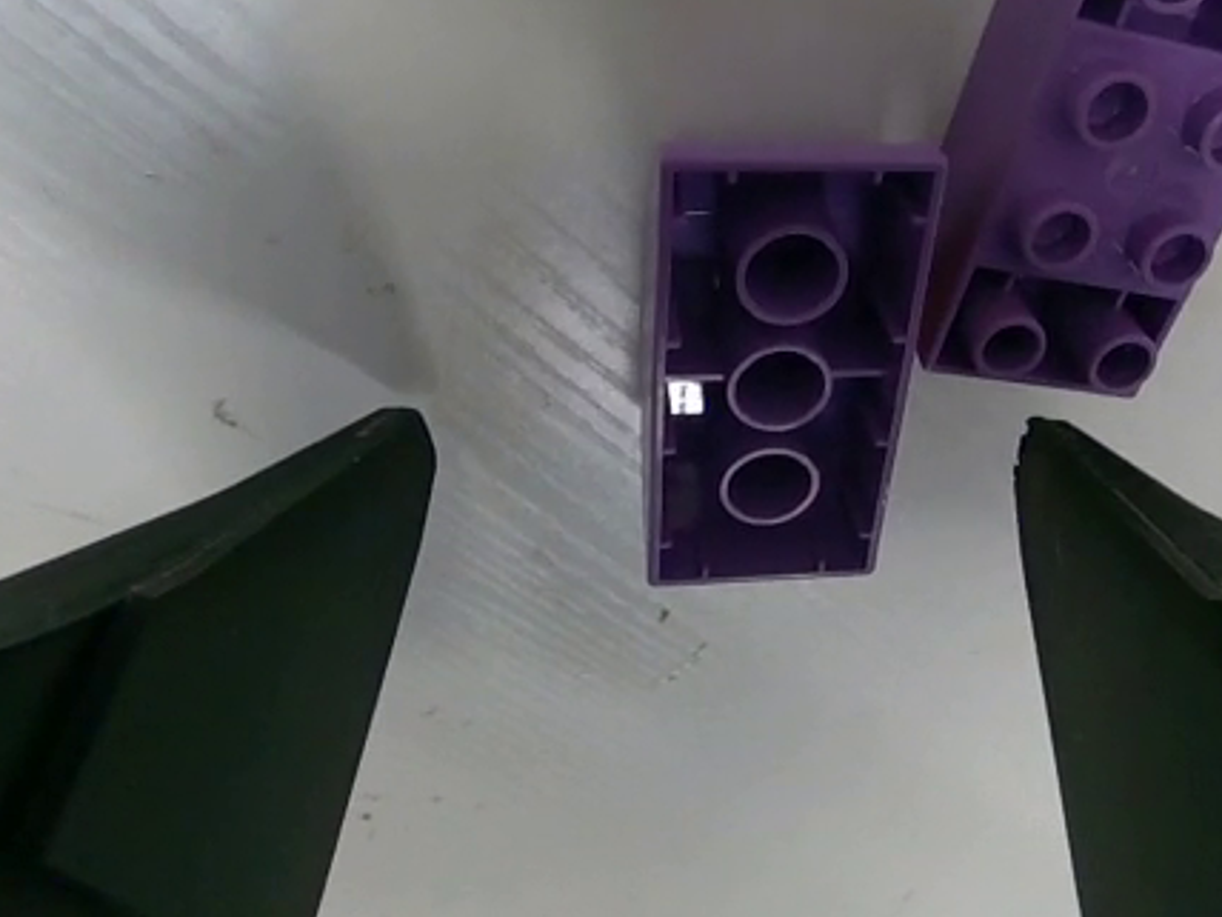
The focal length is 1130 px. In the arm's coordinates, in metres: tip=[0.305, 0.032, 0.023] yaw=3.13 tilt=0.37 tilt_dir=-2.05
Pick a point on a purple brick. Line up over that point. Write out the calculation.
Purple brick: at (1166, 7)
Where the gripper would land: (705, 441)
Gap right in the image ≈ 0.051 m
Gap up in the image ≈ 0.058 m
Image right, in the arm's axes = (cos(yaw), sin(yaw)) = (cos(3.13), sin(3.13)) = (-1.000, 0.012)
Image up, in the arm's axes = (-sin(yaw), cos(yaw)) = (-0.012, -1.000)
Move = gap right × image right + gap up × image up = 0.051 × (-1.000, 0.012) + 0.058 × (-0.012, -1.000) = (-0.052, -0.057) m
New position = tip + move = (0.305, 0.032) + (-0.052, -0.057) = (0.253, -0.025) m
Distance to move = √((-0.052)² + (-0.057)²) = 0.077 m
Lined up already (within 0.02 m)? 0.077 ≥ 0.02, so no
